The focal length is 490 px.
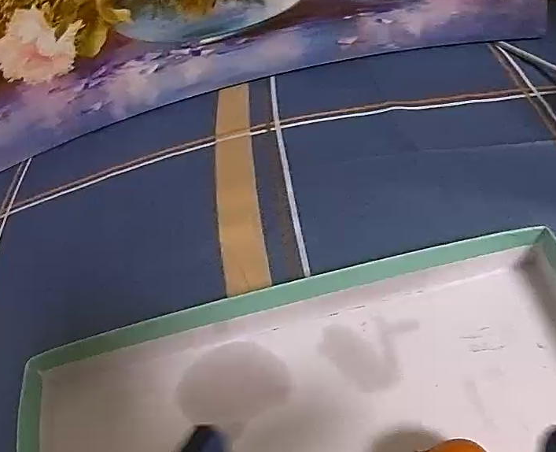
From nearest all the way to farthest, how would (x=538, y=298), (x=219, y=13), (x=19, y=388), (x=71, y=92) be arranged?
(x=538, y=298)
(x=19, y=388)
(x=219, y=13)
(x=71, y=92)

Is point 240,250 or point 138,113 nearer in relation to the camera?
point 240,250

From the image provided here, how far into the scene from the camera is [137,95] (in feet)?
1.29

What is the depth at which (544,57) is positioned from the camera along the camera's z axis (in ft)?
1.17

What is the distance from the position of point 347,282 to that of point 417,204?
75 millimetres

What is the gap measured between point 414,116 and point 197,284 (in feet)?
0.61

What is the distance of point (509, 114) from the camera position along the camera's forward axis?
31.5cm

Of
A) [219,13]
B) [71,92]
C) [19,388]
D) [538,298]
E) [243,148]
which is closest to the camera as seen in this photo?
[538,298]

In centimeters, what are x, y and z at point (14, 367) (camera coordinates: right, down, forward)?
(-17.5, 8.1, 27.0)

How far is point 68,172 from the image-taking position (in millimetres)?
377

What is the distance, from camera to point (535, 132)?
0.982 feet

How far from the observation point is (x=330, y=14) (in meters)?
0.36

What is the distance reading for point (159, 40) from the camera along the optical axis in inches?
14.41

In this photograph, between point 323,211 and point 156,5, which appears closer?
point 323,211

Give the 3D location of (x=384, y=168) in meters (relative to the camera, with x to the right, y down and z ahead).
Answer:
(0.066, -0.037, 0.297)

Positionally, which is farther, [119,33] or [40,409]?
[119,33]

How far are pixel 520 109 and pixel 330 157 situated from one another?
148mm

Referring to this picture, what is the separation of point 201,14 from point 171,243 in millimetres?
189

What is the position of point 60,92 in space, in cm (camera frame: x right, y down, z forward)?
(-19.2, -12.0, 38.1)

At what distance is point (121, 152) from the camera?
372mm

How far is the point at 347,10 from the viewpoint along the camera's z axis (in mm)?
362

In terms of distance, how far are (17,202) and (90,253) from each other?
123 millimetres

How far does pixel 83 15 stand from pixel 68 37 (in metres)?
0.02
